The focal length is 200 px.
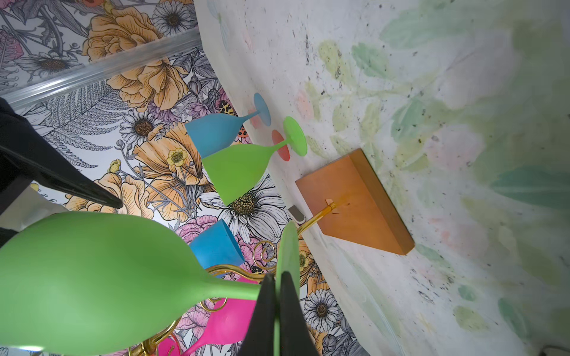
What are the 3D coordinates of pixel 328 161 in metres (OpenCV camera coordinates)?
(0.078, -0.015, 0.309)

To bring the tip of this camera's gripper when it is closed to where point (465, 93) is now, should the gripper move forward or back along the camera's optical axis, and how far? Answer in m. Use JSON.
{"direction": "forward", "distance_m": 0.032}

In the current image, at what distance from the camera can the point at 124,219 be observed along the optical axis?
115mm

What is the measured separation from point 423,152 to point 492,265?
0.325ft

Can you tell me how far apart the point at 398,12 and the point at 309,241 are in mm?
587

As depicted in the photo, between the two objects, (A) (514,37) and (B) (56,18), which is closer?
(A) (514,37)

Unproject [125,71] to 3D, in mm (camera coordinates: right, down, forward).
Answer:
(-520, -320, 684)

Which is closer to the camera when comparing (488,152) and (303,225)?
(488,152)

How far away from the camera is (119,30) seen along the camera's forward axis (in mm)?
595

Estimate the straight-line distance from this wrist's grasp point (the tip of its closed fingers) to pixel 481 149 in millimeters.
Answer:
155

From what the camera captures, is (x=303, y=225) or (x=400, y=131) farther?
(x=303, y=225)

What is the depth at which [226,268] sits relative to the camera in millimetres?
270

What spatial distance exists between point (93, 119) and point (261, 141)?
55.3 centimetres

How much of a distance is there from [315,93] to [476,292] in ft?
0.829

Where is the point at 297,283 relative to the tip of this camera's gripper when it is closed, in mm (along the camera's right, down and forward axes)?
(12, 7, 16)

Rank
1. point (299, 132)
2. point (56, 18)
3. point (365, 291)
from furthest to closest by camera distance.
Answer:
1. point (56, 18)
2. point (365, 291)
3. point (299, 132)

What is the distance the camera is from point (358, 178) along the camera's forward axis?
0.743 ft

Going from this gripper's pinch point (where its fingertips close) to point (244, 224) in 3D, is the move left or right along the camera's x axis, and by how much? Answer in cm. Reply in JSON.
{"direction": "left", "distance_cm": 11.5}

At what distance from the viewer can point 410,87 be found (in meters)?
0.154

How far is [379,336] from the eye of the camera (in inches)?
18.43

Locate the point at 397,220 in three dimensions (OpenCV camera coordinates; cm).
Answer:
(13.4, 5.2, 22.3)

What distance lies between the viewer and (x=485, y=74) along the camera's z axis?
0.114 meters

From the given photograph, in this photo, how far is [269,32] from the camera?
0.958ft

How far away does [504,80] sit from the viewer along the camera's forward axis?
0.109 m

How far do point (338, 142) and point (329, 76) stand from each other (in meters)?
0.078

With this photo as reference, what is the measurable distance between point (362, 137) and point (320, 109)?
0.239 ft

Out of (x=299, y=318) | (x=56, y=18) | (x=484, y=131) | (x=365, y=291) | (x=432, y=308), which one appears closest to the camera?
(x=299, y=318)
